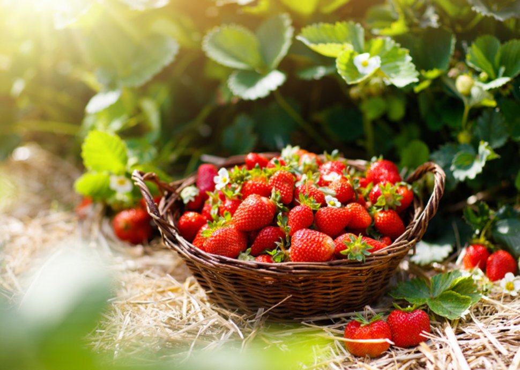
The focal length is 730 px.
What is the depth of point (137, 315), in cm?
69.0
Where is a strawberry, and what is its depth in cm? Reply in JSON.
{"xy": [355, 246], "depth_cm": 61.2}
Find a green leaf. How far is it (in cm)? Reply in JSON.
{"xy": [333, 37], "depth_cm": 78.5}
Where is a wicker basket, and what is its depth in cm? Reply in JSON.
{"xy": [291, 278], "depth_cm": 61.3}
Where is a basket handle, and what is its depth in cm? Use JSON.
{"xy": [431, 201], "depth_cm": 66.0}
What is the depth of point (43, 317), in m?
0.307
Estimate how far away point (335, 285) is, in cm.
63.0
